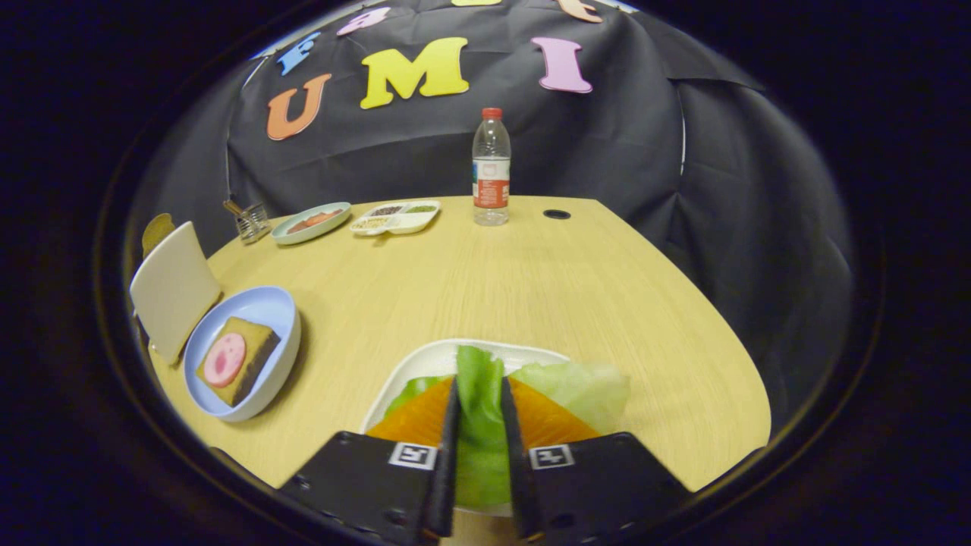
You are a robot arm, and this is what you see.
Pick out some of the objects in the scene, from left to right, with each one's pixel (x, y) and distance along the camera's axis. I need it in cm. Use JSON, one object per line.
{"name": "white divided plate", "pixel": [400, 222], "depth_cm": 41.4}
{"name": "white divided plate", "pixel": [437, 358], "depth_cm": 16.9}
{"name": "clear plastic bottle", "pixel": [491, 145], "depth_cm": 32.5}

